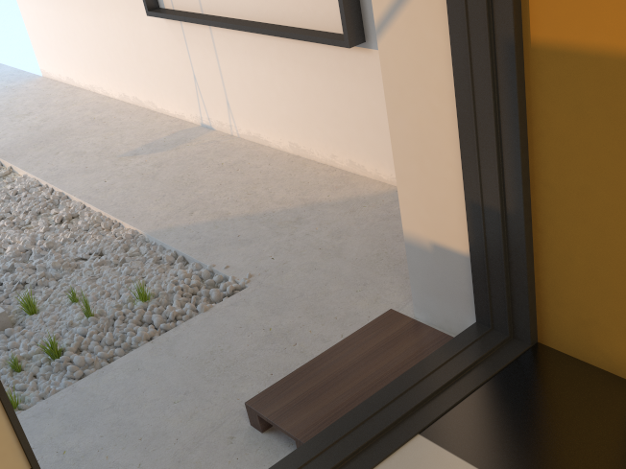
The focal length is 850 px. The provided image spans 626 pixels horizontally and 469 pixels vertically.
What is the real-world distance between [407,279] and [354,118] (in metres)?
1.20

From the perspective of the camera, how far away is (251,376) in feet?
10.4

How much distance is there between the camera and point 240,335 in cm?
343

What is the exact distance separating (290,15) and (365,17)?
1.87 feet

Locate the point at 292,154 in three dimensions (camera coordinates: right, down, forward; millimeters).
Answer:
(-119, -470, 5071)

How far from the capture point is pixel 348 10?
403 cm

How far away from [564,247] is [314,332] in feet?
3.80

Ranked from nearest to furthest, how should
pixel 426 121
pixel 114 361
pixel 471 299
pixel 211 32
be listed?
pixel 426 121, pixel 471 299, pixel 114 361, pixel 211 32

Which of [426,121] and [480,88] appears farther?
[426,121]

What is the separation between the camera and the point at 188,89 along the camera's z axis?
18.8ft

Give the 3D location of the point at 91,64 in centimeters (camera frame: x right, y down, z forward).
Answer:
(-172, -132, 679)

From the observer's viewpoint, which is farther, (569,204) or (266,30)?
(266,30)

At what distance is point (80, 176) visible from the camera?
534 cm

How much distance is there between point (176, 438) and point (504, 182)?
1410 millimetres

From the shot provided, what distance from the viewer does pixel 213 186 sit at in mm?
4848

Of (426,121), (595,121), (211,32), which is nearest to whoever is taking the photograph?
(595,121)

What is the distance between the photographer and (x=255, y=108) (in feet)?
17.0

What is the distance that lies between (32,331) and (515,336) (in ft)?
7.05

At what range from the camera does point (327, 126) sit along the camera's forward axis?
4.68 m

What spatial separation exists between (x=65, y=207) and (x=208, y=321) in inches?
74.4

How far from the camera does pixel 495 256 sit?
2746mm

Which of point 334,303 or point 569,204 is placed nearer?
point 569,204

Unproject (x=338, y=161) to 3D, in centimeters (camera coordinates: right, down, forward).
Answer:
(14, -40, 475)
